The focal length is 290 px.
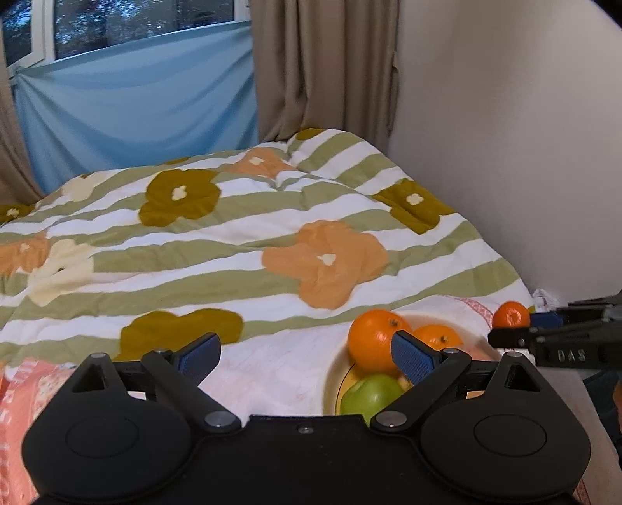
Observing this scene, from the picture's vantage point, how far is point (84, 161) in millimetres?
993

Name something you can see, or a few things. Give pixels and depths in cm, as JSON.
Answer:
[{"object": "green apple", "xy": [371, 394], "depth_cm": 20.2}, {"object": "bowl", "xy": [332, 385], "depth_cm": 23.3}, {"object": "wall", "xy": [505, 136], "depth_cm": 69.0}]

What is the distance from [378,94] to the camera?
112.2 cm

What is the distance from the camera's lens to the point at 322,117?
104.9cm

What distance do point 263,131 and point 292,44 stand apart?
0.416 meters

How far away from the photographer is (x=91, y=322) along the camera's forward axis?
0.510m

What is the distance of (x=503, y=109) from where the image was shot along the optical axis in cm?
65.4

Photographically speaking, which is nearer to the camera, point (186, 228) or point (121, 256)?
point (121, 256)

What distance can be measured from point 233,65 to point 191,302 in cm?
106.8

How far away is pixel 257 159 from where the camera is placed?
96.9 cm

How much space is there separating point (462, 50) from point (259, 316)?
107.9cm

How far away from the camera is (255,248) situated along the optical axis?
0.668m

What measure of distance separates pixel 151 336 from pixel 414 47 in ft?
4.430

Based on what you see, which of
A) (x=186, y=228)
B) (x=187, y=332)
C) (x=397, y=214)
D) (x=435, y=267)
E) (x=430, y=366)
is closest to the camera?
(x=430, y=366)

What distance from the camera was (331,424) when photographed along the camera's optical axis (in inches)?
2.40

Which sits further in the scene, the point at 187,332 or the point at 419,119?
the point at 419,119

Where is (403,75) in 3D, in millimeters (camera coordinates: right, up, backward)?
(428, 865, -1020)

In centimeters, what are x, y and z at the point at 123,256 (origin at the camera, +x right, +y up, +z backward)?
(-44.4, 3.4, -60.4)
